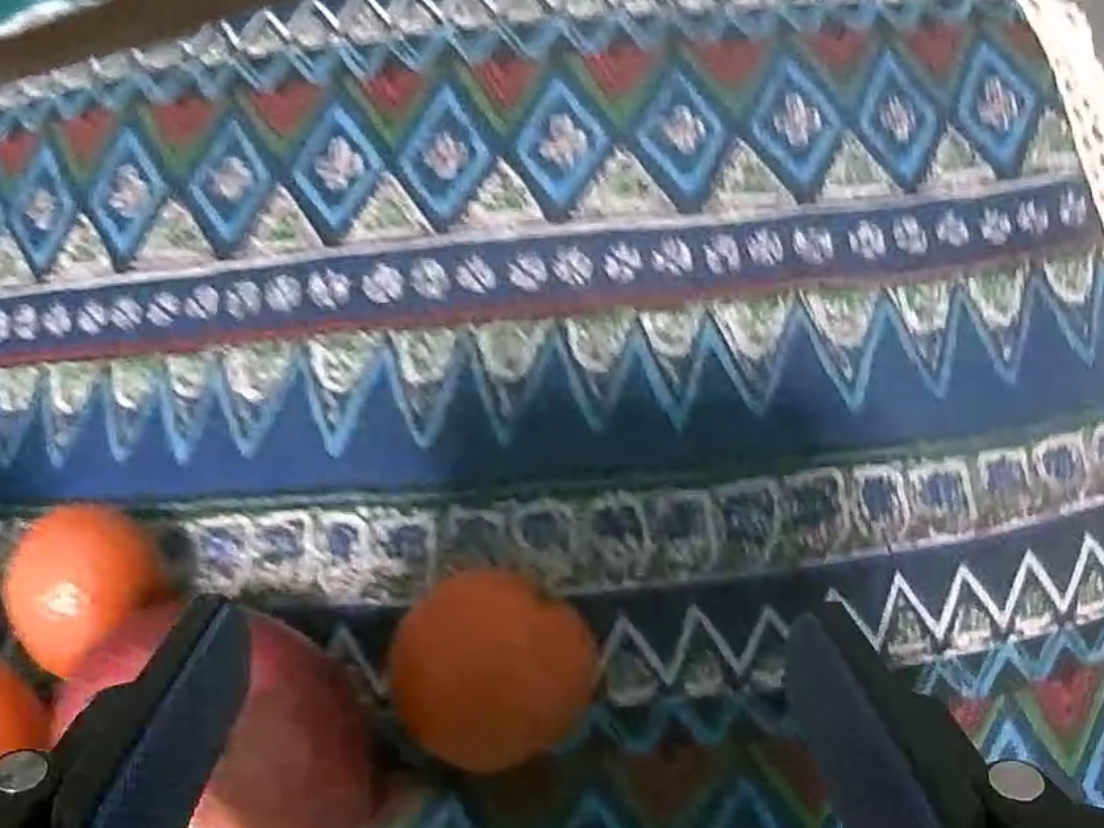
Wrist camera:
Would 'it's to the right of the smaller orange near (492, 662)' be a correct hint for locating the red apple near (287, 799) in this photo? No.
Counting the smaller orange near (492, 662) and the red apple, how many lie further left in the image than the red apple: none or one? None.
Sliding a ruler held flat across the picture from its bottom edge upward, which of the smaller orange near (492, 662) or the red apple does the ruler reach first? The red apple.
